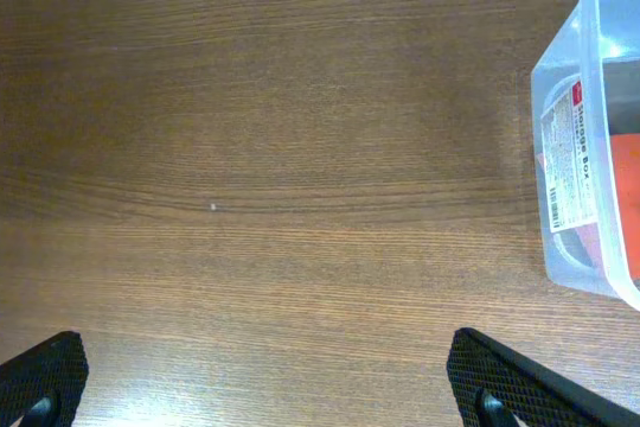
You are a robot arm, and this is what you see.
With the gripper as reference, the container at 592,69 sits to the right.
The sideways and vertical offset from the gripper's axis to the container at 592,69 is 17 cm to the right and 5 cm up.
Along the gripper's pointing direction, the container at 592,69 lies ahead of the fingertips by 14 cm.
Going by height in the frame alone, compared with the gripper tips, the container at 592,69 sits higher.
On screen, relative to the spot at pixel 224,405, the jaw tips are higher.
